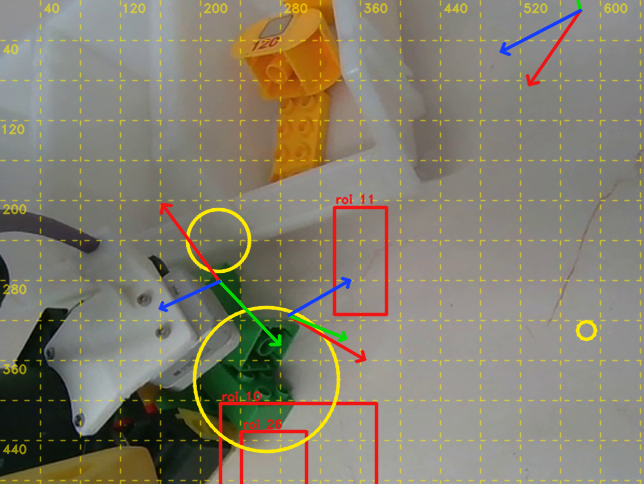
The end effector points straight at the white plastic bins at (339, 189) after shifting 3.4 centimetres to the left and 0.2 centimetres up.
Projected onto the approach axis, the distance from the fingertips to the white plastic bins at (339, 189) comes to 18.7 centimetres.
